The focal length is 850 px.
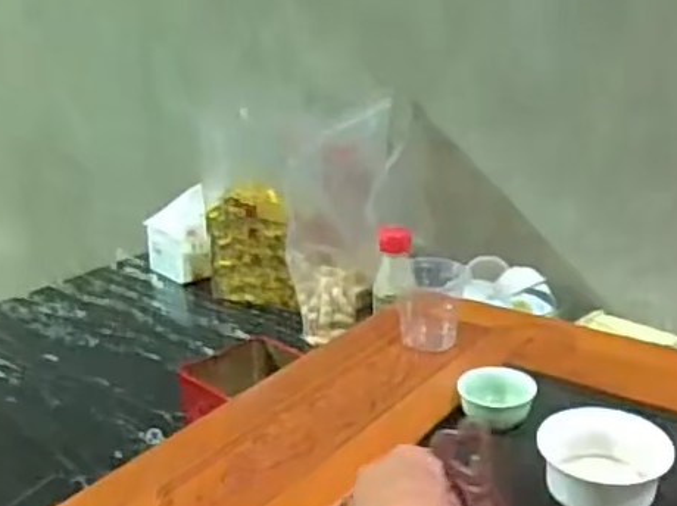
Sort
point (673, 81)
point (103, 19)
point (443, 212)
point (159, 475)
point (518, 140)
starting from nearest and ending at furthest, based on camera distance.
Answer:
point (159, 475) < point (673, 81) < point (518, 140) < point (443, 212) < point (103, 19)

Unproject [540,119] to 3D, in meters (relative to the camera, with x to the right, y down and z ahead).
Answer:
(0.210, -0.138, 0.877)

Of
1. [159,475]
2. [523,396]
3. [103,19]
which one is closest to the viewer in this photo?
[159,475]

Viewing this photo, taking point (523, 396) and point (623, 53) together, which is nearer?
point (523, 396)

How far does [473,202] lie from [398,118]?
132mm

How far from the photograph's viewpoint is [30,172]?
60.46 inches

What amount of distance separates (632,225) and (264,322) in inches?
17.01

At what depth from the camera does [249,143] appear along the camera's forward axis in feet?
3.409

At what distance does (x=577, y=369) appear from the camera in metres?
0.670

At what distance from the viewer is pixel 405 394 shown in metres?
0.645

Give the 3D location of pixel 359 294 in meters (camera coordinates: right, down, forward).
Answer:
(0.024, 0.046, 0.935)

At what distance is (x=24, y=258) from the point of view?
1.588m

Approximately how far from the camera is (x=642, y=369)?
2.216ft

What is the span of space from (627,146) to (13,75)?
1.090 metres

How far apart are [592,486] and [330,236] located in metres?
0.502

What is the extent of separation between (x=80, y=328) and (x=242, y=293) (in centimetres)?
19.2

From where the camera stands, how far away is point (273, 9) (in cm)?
110.3

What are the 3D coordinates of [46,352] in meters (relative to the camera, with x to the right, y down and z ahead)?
(-0.317, 0.108, 0.934)

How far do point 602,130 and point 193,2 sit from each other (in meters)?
0.617

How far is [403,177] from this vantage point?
981 millimetres

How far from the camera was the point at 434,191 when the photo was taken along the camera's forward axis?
3.222 ft

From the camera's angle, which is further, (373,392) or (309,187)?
(309,187)

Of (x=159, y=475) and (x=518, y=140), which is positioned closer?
(x=159, y=475)
